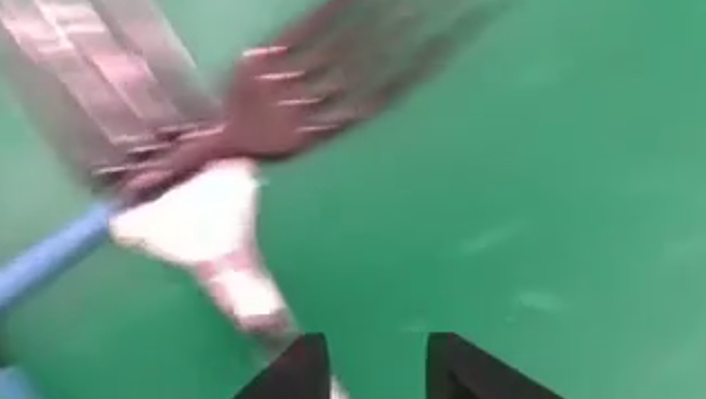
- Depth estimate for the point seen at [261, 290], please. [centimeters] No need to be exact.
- 14 centimeters
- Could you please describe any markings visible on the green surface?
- It is mostly plain green, with a few faint, pale streaks on the right side.
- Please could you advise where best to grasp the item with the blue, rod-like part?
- By the blue rod, gently.
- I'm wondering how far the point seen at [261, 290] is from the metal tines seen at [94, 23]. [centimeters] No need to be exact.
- 6 centimeters
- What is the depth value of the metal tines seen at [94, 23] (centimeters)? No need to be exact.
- 14 centimeters
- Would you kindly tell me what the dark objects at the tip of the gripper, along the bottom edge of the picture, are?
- They appear to be the two dark fingers of the gripper holding the camera.
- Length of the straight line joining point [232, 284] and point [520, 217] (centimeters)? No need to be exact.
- 6 centimeters
